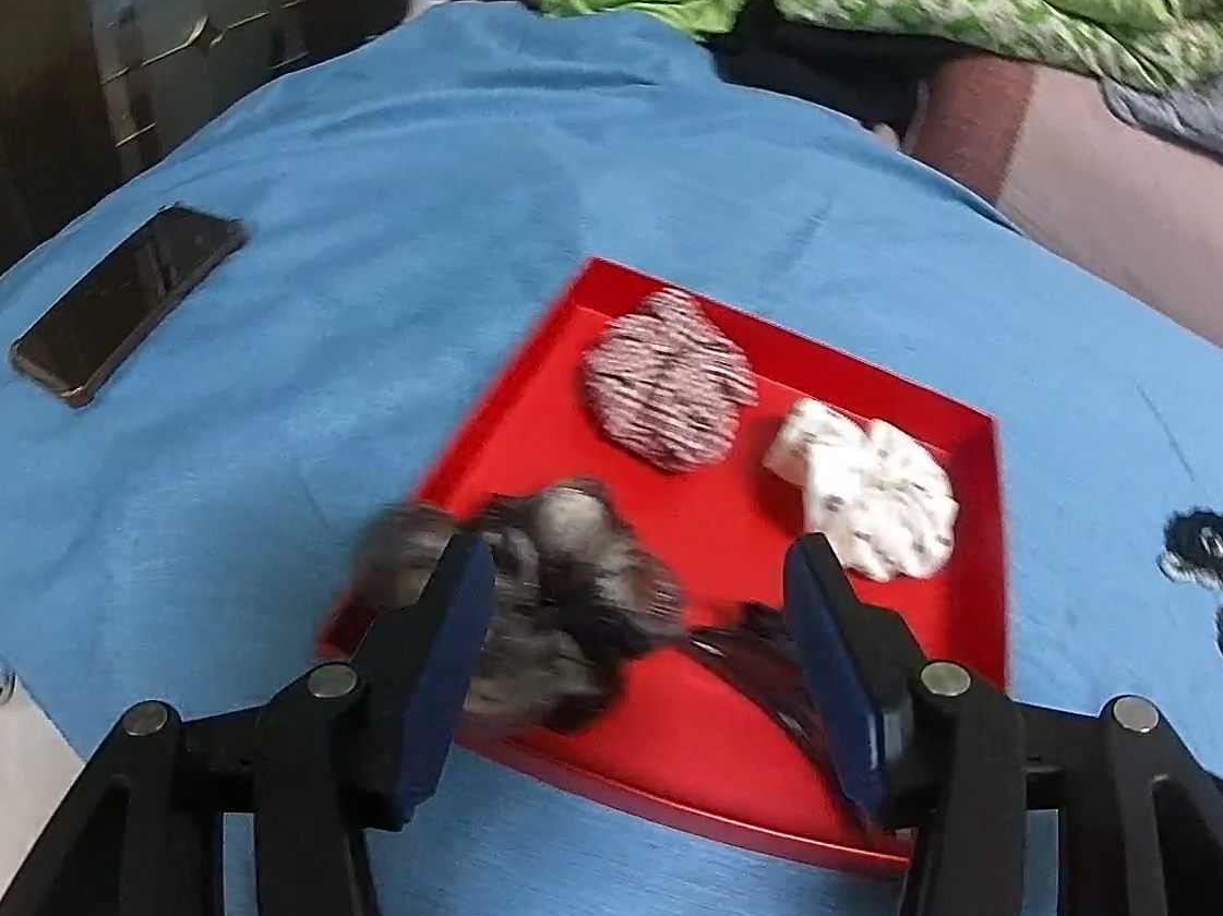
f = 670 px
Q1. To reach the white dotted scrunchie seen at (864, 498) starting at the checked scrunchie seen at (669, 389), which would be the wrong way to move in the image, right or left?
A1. Left.

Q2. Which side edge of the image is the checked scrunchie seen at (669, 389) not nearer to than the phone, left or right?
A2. Left.

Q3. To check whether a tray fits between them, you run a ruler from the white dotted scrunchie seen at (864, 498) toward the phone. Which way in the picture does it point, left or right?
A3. Left.

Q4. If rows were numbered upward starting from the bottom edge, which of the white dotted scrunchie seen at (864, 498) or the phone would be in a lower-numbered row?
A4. The white dotted scrunchie.

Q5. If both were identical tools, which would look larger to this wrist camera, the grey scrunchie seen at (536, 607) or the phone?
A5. The grey scrunchie.

